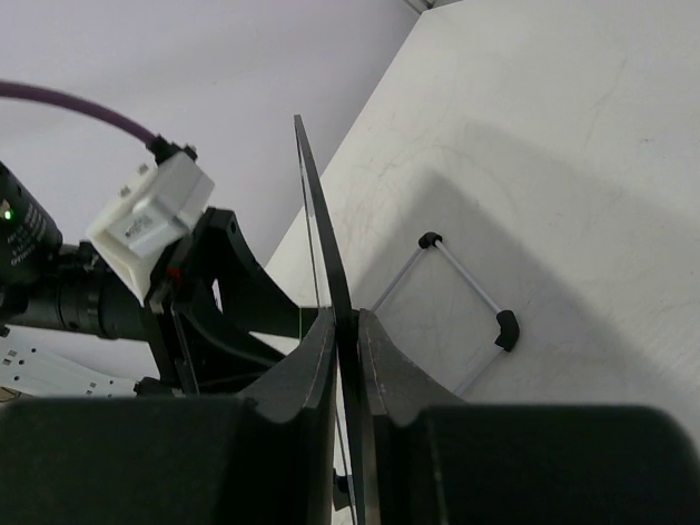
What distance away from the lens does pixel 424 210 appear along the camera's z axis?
16.77 inches

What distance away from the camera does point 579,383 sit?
216 mm

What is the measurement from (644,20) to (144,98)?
2.383 ft

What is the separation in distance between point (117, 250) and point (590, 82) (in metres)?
0.323

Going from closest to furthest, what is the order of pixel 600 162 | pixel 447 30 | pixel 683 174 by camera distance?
pixel 683 174, pixel 600 162, pixel 447 30

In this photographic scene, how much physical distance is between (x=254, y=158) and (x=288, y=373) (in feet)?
2.588

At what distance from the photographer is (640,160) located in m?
0.244

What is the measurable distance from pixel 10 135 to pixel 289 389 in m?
0.891

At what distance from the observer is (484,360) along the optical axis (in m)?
0.274

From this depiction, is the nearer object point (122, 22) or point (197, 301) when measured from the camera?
point (197, 301)

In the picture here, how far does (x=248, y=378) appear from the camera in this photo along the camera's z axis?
278 millimetres

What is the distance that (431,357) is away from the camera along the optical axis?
0.319 metres

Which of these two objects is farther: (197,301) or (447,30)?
(447,30)

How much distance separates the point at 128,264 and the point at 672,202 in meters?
0.273

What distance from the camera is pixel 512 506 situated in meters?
0.028

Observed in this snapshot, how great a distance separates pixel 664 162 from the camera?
0.231 metres

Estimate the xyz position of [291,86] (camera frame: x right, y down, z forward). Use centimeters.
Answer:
(-10.7, -31.9, 78.8)

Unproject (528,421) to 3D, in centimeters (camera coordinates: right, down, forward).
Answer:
(1.3, 1.2, 3.2)

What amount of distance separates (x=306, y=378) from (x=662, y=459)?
64mm

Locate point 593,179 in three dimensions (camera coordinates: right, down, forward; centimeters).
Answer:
(15.0, -5.1, 26.6)

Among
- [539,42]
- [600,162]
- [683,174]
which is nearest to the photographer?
[683,174]

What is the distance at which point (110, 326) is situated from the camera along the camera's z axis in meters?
0.261

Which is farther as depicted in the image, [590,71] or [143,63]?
[143,63]
